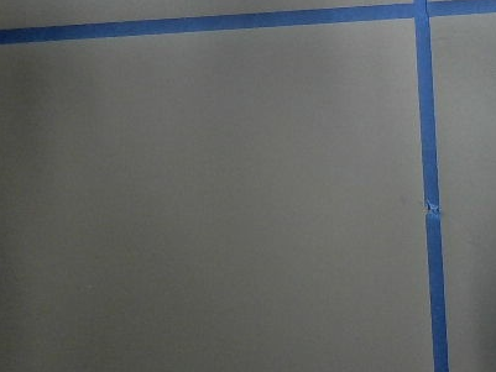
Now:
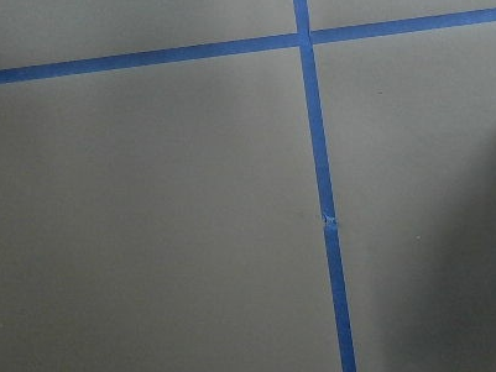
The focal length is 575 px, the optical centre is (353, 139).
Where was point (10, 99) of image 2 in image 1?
[107, 55]
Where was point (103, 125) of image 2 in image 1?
[201, 89]
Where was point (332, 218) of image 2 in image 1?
[435, 205]
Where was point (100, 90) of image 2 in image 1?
[200, 52]
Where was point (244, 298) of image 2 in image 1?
[337, 282]
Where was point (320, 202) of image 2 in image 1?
[425, 188]
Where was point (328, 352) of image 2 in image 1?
[420, 345]
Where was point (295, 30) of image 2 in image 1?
out of view
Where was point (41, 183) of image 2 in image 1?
[135, 145]
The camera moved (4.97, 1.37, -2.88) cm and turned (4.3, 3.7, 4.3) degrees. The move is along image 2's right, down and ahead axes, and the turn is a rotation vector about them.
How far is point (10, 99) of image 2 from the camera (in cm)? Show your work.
In image 1: (107, 55)
Lens distortion: small
Corrected for the turn = (107, 55) rotated by (-4.3, -3.7, -4.3) degrees = (60, 117)
Parallax in x = 60 - 10 = 50 px
Pixels from centre = 60 - 353 = -293 px
Depth = (focal length * move right - pixels from centre * move ahead) / parallax = (575 * 4.97 - (-293) * (-2.88)) / 50 = (2857.75 - 843.84) / 50 = 2013.91 / 50 = 40.3 cm
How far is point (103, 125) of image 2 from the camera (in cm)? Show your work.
In image 1: (201, 89)
Lens distortion: small
Corrected for the turn = (201, 89) rotated by (-4.3, -3.7, -4.3) degrees = (159, 145)
Parallax in x = 159 - 103 = 56 px
Pixels from centre = 159 - 353 = -194 px
Depth = (focal length * move right - pixels from centre * move ahead) / parallax = (575 * 4.97 - (-194) * (-2.88)) / 56 = (2857.75 - 558.72) / 56 = 2299.03 / 56 = 41.1 cm
